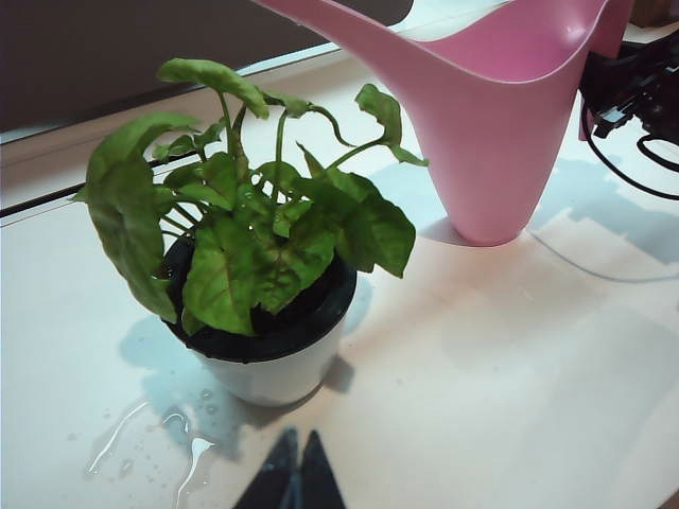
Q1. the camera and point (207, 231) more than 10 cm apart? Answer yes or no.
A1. yes

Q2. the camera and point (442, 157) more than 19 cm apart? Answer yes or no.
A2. yes

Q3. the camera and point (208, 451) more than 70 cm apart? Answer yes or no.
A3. no

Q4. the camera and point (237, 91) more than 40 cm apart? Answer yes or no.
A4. no

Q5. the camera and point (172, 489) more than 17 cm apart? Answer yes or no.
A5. yes

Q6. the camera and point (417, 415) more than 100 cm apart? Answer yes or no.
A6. no

